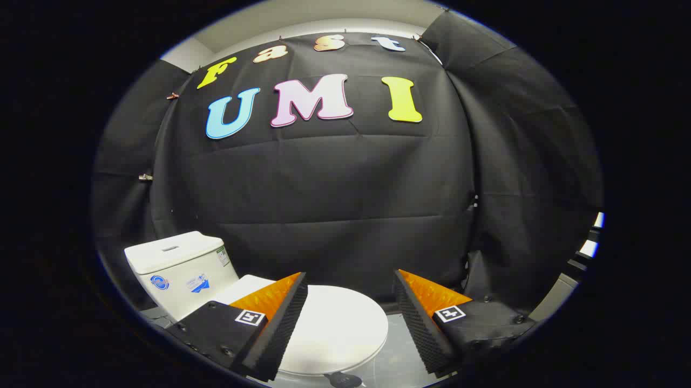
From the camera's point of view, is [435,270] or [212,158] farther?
[435,270]

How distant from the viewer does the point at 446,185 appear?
0.751 metres

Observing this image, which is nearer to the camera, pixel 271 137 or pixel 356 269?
pixel 271 137

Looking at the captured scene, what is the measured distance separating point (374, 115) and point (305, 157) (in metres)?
0.380

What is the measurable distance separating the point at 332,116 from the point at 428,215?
0.684 metres

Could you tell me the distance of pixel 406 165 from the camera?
0.732 m

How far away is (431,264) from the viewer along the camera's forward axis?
2.617 feet

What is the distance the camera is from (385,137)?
714 millimetres

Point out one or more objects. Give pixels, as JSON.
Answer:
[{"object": "pale grey floor", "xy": [397, 345]}]

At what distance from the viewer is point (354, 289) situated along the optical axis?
78.8 cm

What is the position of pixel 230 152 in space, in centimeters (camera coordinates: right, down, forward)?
(-58.6, -24.9, 67.6)

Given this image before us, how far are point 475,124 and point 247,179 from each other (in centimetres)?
119.5

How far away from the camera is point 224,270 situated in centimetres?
40.4

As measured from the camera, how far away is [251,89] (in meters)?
0.642

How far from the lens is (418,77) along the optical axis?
2.245 ft

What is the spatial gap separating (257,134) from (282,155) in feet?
0.625

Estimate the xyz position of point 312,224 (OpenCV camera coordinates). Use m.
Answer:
(-0.166, 0.143, 0.736)
